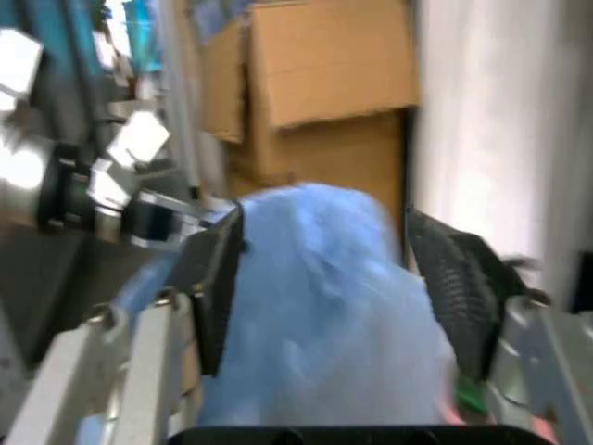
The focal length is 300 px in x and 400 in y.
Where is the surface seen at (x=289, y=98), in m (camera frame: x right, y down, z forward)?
(-0.008, -0.180, 0.566)

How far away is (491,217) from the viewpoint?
55.7cm

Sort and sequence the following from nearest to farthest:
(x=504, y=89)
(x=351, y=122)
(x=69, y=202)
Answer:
(x=69, y=202)
(x=504, y=89)
(x=351, y=122)

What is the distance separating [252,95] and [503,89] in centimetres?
44.3

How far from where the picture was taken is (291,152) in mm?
647

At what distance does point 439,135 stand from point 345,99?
0.188 m

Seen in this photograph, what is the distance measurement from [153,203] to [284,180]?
37.0 cm

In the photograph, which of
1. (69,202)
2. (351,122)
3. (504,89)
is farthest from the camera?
(351,122)

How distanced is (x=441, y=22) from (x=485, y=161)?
196 millimetres

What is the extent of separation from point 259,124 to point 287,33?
140 millimetres

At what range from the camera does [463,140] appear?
0.528m

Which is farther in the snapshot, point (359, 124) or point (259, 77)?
point (359, 124)

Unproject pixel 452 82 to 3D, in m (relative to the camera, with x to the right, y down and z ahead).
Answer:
(0.278, -0.188, 0.516)

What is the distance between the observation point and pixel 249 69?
1.871 feet

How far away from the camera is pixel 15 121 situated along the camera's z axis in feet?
0.881

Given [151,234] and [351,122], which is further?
[351,122]

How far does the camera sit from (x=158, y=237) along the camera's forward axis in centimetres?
31.8

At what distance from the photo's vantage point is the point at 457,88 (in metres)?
0.515

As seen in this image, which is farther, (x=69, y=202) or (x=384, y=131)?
(x=384, y=131)

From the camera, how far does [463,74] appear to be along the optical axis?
505 millimetres

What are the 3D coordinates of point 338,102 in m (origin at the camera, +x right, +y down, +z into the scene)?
(0.091, -0.186, 0.602)

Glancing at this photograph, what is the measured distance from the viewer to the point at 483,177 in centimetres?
52.8

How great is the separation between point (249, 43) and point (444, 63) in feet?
1.156
